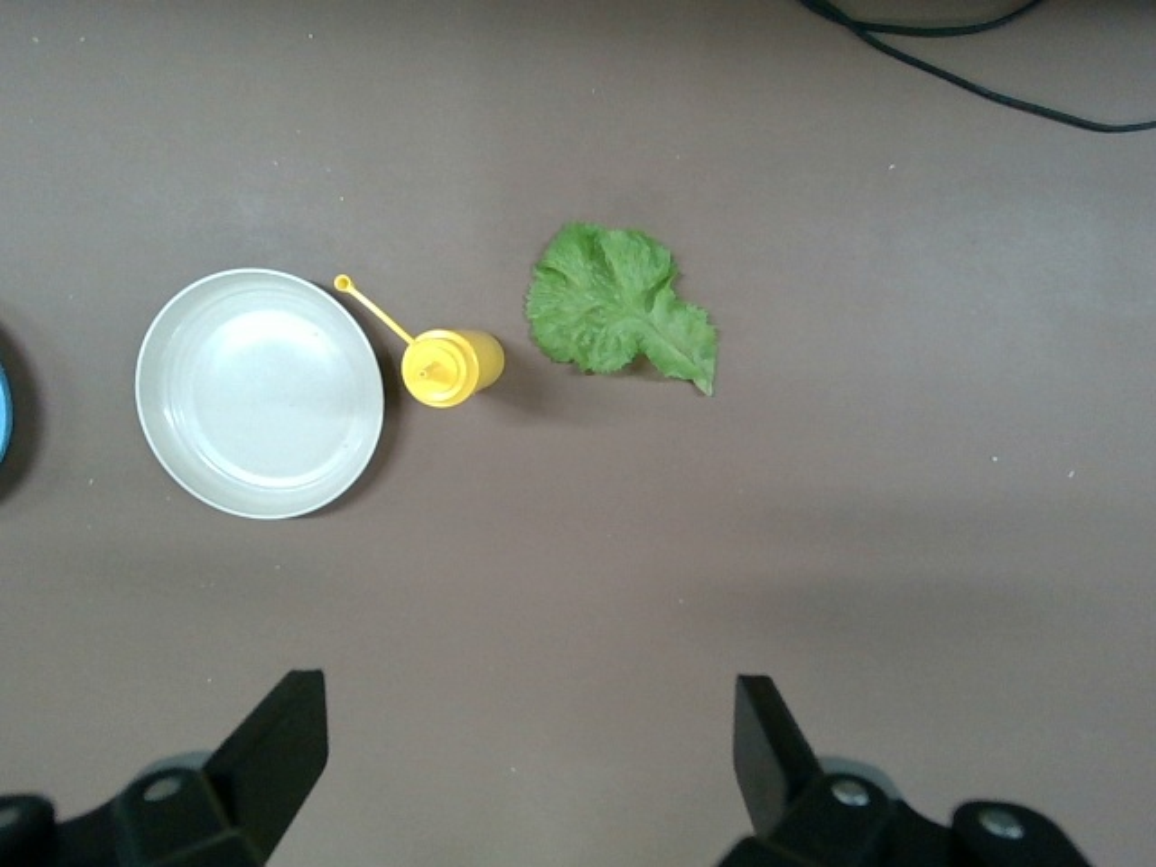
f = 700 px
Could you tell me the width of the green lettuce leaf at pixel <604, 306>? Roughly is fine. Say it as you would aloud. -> one hundred forty-three millimetres
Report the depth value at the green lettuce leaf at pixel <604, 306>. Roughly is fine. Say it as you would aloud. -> five hundred forty-eight millimetres
